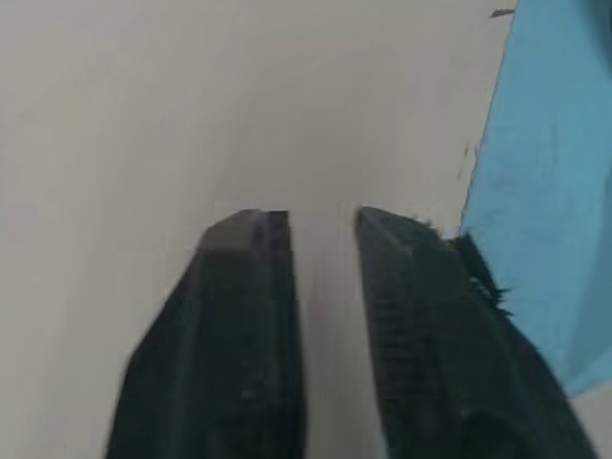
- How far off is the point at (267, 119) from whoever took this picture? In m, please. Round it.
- Approximately 0.15 metres.
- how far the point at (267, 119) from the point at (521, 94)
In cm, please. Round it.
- Approximately 6 centimetres.
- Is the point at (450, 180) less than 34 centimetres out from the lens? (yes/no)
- Yes.
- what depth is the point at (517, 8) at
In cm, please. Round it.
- Approximately 16 centimetres.
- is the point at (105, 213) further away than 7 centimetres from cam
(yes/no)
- Yes.
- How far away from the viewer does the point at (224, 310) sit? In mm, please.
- Approximately 68 millimetres.
